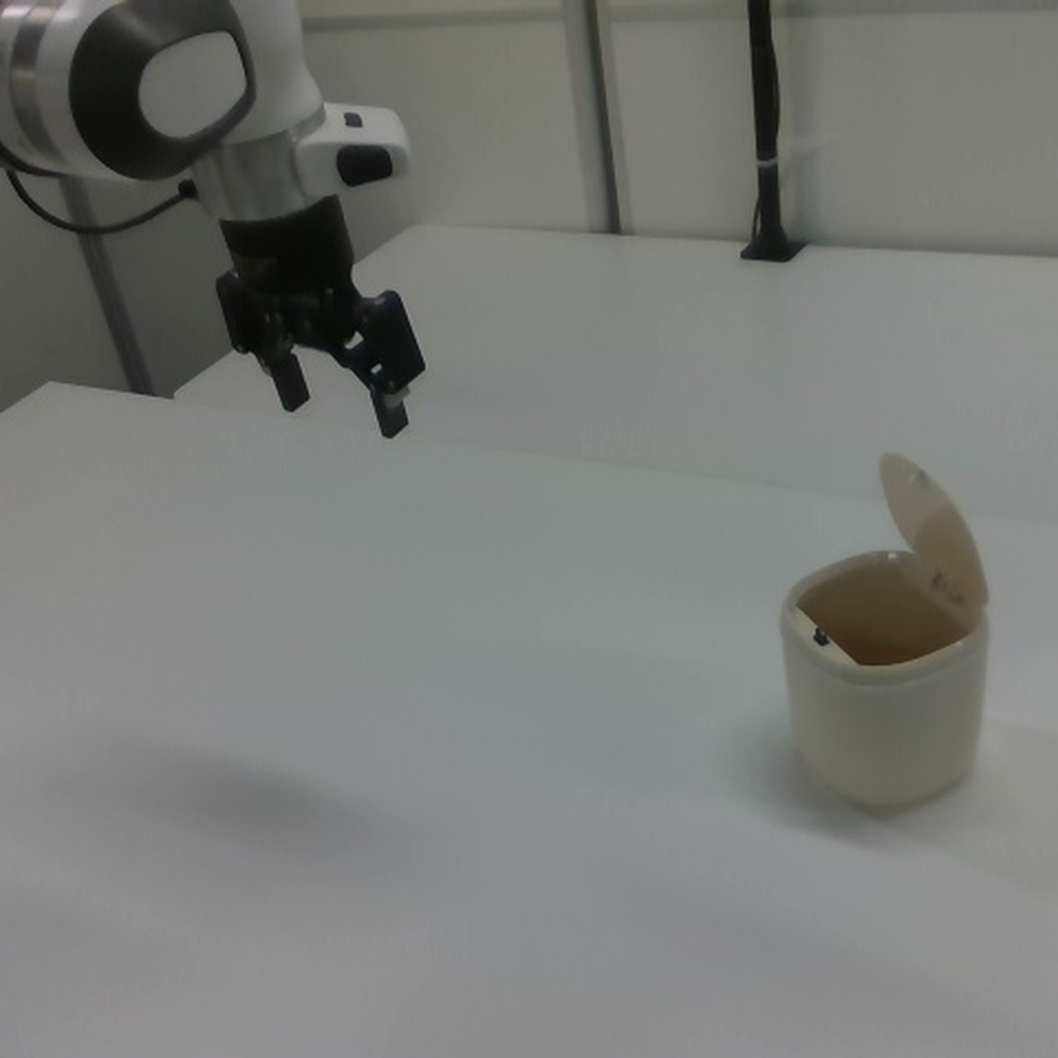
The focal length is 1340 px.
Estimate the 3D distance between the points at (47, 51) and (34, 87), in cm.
1.9
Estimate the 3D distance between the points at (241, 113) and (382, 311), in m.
0.153
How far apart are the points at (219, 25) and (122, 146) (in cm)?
8.3
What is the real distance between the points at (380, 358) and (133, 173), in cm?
20.2
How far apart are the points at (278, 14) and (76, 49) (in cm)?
12.8
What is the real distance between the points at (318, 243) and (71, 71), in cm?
19.2
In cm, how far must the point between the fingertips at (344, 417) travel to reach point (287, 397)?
4.6
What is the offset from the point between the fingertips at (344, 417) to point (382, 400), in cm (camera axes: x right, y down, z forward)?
3.3, -0.8, -4.7
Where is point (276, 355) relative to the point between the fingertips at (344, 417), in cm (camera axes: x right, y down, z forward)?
-4.4, -4.1, -1.4
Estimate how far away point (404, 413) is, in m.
0.897
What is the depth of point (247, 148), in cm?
76.6
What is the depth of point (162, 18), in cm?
67.5
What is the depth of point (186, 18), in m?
0.686
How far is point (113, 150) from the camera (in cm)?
68.0
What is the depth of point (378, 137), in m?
0.794
